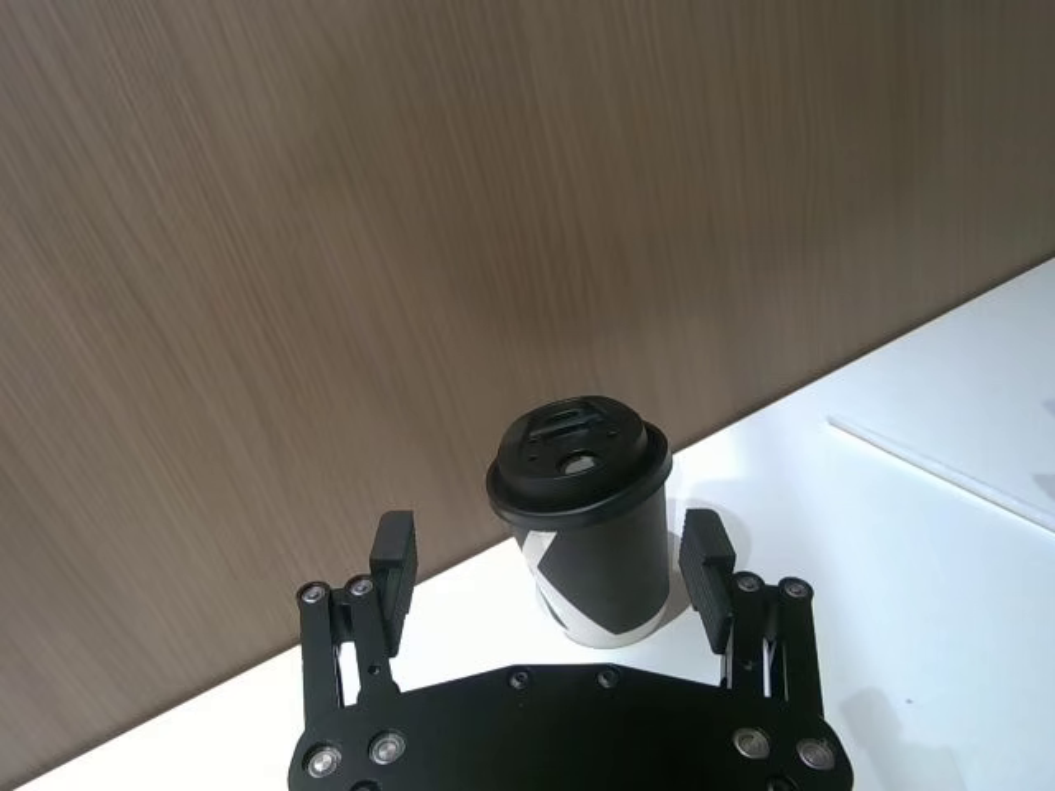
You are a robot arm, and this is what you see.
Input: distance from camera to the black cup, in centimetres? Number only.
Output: 28.1
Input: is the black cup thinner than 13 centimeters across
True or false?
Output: true
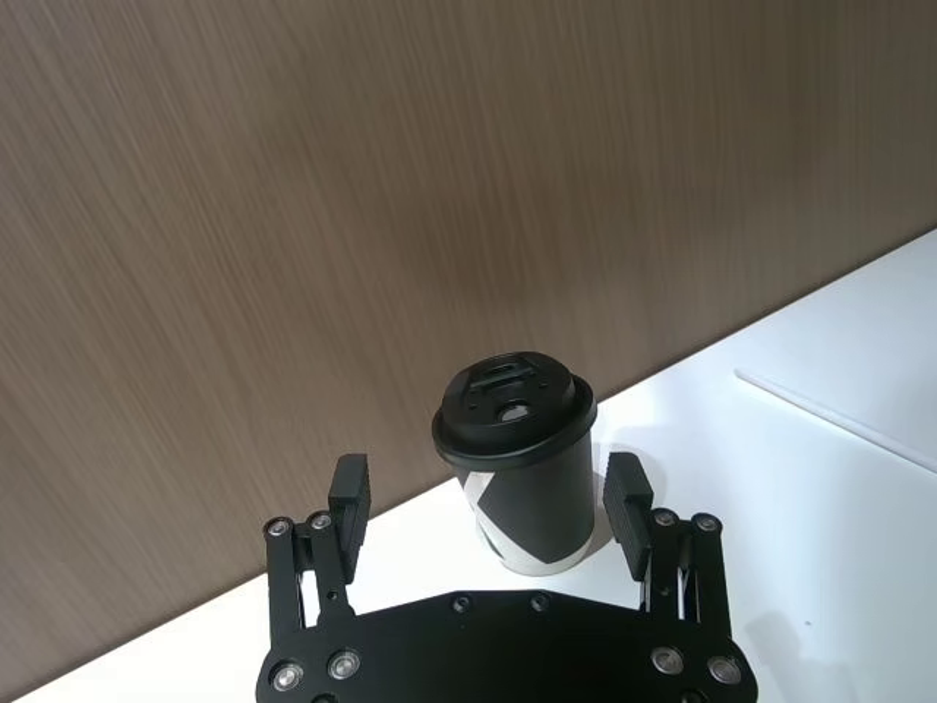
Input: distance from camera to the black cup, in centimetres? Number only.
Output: 28.0
